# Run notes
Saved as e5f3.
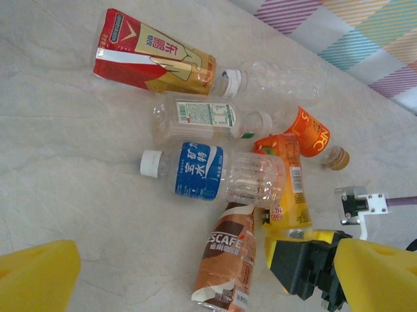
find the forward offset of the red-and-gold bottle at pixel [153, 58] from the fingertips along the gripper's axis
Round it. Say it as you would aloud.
twenty-three centimetres

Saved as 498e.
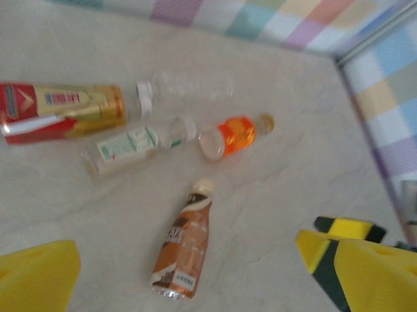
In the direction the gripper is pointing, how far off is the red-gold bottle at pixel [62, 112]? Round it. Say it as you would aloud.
twenty-two centimetres

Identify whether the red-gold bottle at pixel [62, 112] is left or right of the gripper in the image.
left

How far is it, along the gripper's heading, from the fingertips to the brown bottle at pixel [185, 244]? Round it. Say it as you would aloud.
seventeen centimetres

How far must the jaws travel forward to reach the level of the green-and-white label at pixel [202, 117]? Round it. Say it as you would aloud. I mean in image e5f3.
twenty-two centimetres

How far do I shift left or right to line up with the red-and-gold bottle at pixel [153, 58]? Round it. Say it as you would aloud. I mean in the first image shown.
left by six centimetres

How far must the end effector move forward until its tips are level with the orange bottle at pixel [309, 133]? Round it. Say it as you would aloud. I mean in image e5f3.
twenty-nine centimetres

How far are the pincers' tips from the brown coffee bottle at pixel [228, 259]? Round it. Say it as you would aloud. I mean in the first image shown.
nineteen centimetres

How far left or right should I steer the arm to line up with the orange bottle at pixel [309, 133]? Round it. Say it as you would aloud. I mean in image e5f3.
right by sixteen centimetres

